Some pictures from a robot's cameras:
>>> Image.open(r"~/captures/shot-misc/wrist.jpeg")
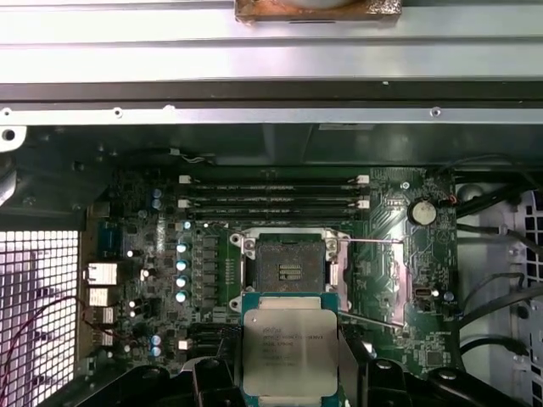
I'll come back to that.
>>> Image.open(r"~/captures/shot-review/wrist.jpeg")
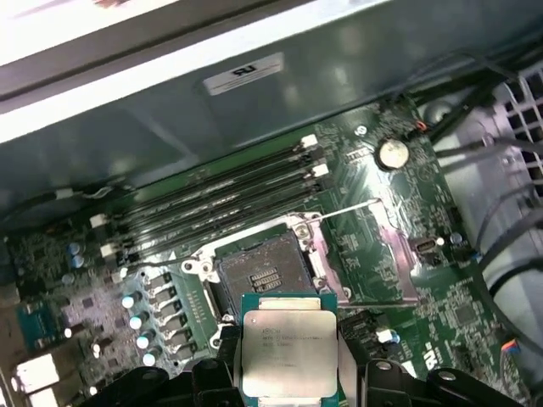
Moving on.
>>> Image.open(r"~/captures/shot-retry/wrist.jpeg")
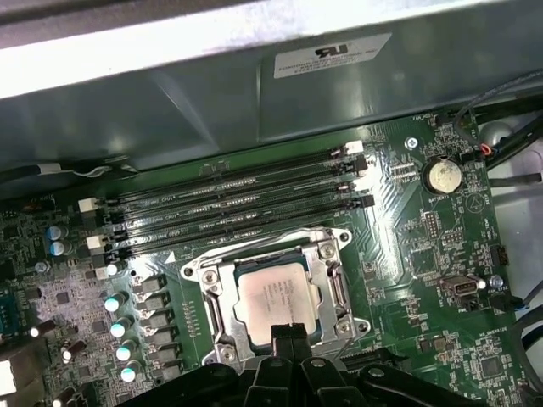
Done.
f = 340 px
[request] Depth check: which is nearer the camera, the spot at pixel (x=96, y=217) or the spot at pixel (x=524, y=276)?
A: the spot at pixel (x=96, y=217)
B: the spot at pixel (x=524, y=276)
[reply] A
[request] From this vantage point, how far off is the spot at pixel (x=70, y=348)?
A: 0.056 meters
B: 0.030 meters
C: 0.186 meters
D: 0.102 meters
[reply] C
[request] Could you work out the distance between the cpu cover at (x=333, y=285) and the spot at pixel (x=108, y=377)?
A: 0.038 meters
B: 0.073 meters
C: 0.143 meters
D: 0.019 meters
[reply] C
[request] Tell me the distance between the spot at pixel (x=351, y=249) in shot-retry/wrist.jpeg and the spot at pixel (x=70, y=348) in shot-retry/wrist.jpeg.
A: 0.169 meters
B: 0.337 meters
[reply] A
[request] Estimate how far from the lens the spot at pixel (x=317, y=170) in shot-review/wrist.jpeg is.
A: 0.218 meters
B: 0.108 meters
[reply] A
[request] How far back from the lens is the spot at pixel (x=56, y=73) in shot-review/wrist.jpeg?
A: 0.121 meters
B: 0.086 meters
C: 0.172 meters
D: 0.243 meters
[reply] B
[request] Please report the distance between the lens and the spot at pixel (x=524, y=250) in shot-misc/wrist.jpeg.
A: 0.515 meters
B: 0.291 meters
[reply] B
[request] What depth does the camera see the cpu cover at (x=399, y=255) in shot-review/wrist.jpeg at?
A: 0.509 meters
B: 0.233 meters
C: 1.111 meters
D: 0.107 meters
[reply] B
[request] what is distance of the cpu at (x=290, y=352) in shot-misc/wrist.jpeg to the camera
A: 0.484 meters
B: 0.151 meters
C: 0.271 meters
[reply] B
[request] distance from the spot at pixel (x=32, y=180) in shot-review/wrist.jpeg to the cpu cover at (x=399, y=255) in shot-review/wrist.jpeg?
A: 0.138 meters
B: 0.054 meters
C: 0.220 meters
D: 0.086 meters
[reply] C
